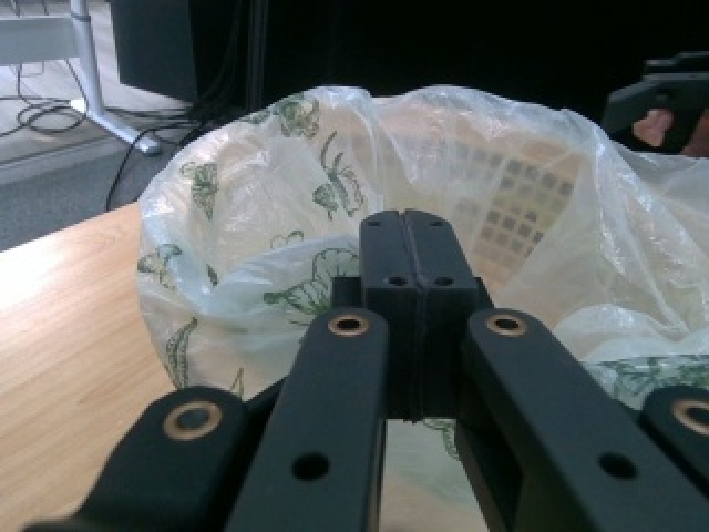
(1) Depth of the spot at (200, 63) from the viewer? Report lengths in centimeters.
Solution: Around 177.9 centimeters
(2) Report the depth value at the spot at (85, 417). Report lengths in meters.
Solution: Around 0.377 meters
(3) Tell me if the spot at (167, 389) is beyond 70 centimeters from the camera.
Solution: No
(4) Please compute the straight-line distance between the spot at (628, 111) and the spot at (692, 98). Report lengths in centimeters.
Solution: Around 3.5 centimeters
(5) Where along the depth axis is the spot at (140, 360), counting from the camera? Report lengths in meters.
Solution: Around 0.426 meters
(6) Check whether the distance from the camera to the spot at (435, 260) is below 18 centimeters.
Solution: Yes
